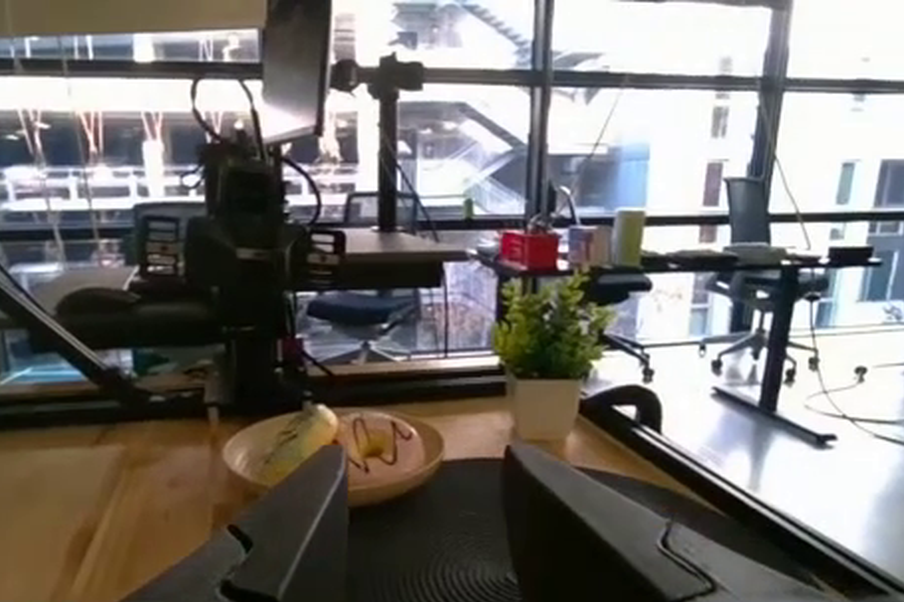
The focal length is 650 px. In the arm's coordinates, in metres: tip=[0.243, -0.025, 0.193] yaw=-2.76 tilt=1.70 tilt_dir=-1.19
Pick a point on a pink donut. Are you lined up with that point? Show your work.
Pink donut: pixel (384, 446)
Where the gripper would land if lowered vertically: below the picture
Error right in the picture ≈ -0.008 m
Error up in the picture ≈ 0.414 m
Picture right, in the arm's axes = (cos(yaw), sin(yaw)) = (cos(-2.76), sin(-2.76)) = (-0.928, -0.372)
Picture up, in the arm's axes = (-sin(yaw), cos(yaw)) = (0.372, -0.928)
Move = error right · picture right + error up · picture up = -0.008 · (-0.928, -0.372) + 0.414 · (0.372, -0.928) = (0.161, -0.381) m
Goal = tip + move = (0.243, -0.025) + (0.161, -0.381) = (0.404, -0.406) m
Length of the move = √(0.161² + (-0.381)²) = 0.414 m
Lined up (within 0.02 m)? 0.414 ≥ 0.02, so no
